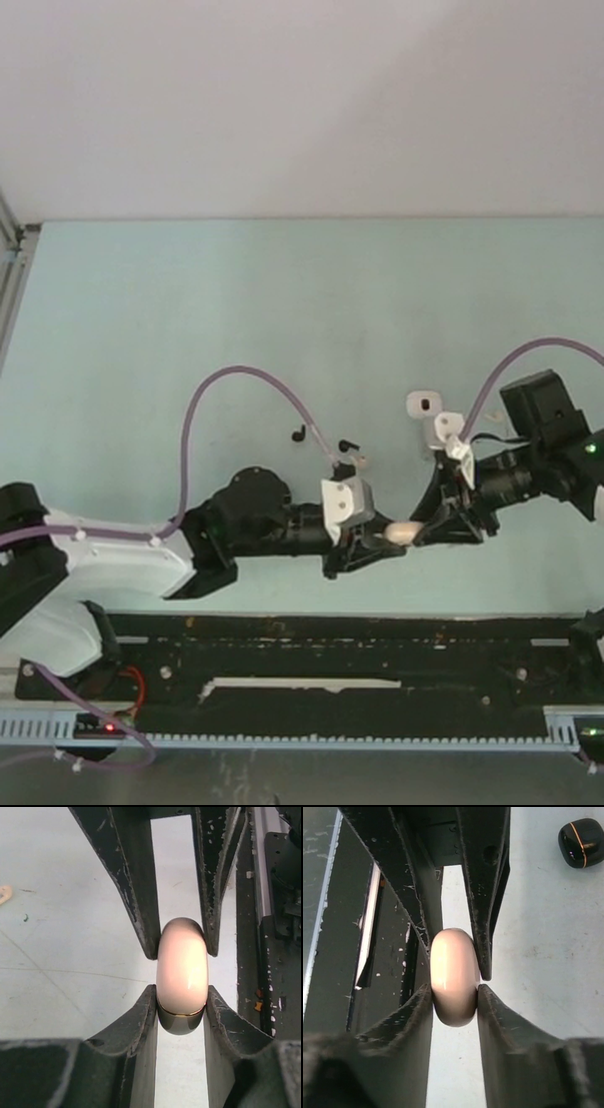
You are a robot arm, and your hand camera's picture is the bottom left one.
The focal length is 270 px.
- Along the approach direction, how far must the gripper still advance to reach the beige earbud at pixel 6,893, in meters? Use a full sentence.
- In the gripper's forward direction, the gap from the tips to the beige earbud at pixel 6,893 measures 0.192 m.
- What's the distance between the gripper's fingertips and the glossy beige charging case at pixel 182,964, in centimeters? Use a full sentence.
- The glossy beige charging case at pixel 182,964 lies roughly 4.1 cm from the fingertips.
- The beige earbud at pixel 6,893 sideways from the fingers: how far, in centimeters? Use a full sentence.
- In the left-right direction, the beige earbud at pixel 6,893 is displaced from the claw by 22.4 cm left.
